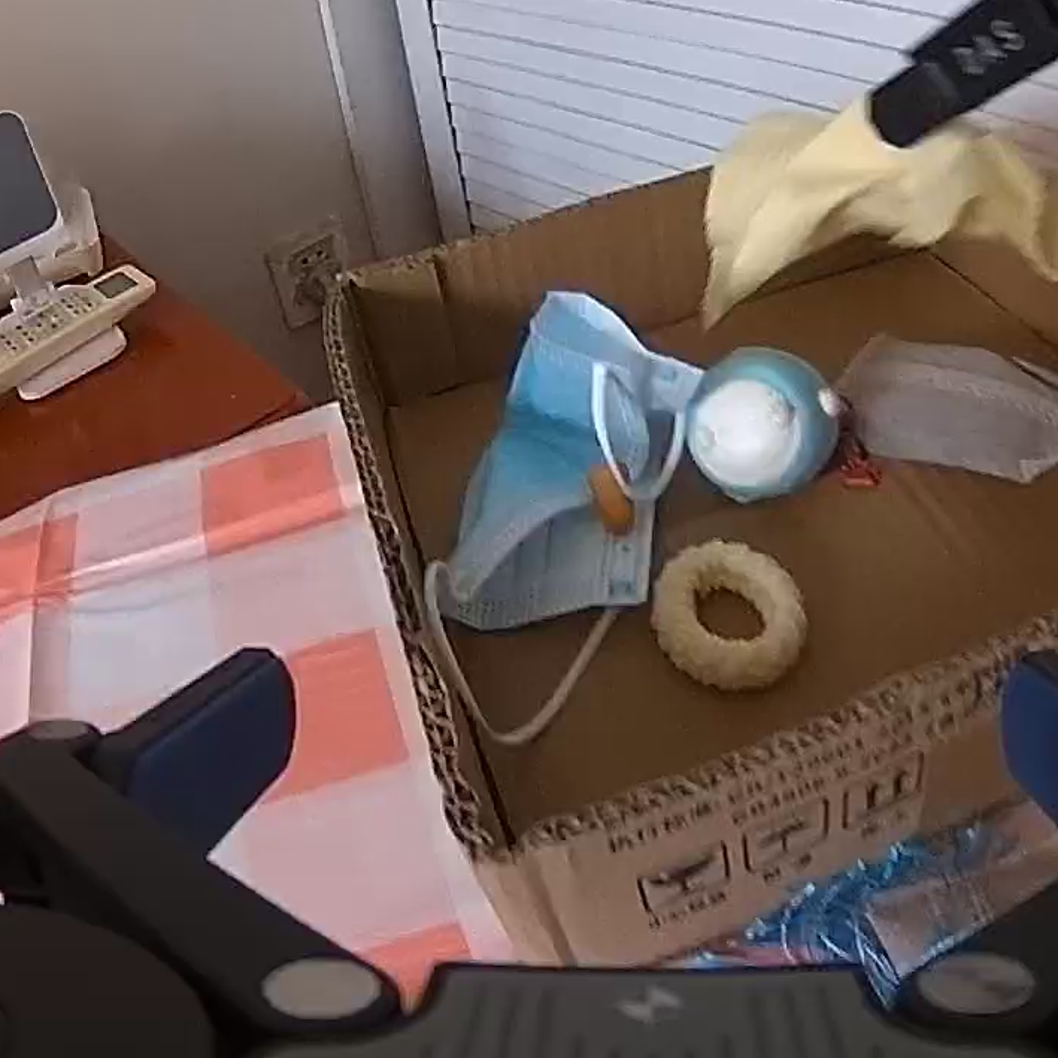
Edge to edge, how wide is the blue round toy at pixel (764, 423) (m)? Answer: Roughly 0.045 m
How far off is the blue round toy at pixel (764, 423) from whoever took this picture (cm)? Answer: Roughly 32.2 cm
